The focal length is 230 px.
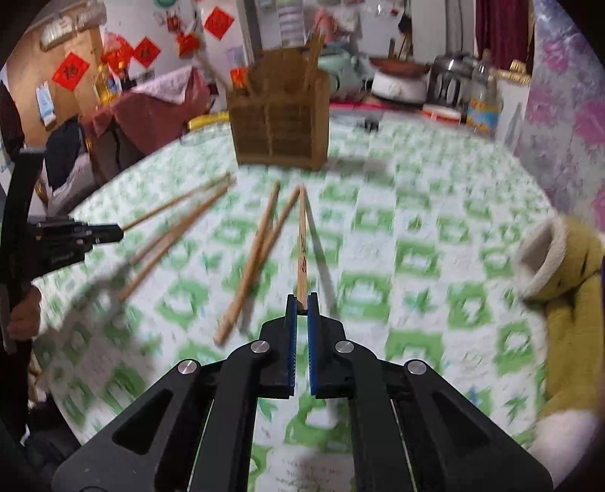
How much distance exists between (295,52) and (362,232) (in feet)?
0.953

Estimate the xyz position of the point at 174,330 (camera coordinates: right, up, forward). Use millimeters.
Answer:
(-102, -70, 155)

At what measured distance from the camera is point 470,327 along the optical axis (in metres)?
0.135

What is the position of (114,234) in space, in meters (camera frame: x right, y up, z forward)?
(-0.209, 0.009, 0.196)

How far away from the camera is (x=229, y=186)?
317mm

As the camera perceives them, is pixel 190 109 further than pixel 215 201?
Yes

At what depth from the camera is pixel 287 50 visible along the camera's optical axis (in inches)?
10.51

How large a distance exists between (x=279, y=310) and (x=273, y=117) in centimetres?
26.2

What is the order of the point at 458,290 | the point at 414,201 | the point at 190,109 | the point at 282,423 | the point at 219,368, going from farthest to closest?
the point at 190,109, the point at 414,201, the point at 458,290, the point at 282,423, the point at 219,368

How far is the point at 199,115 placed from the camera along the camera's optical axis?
5.754ft

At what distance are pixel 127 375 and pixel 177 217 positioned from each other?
0.672 feet

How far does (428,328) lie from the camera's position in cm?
14.4

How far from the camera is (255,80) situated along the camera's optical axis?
313 millimetres

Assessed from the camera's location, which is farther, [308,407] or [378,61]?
[378,61]

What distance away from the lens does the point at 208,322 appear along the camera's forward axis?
162 millimetres

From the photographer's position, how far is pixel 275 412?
11.2 cm

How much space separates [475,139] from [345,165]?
0.447 meters

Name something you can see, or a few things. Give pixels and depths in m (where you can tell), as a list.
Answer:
- wooden chopstick holder (280, 121): 0.297 m
- yellow plush slipper (567, 303)
- kettle (401, 83): 0.637 m
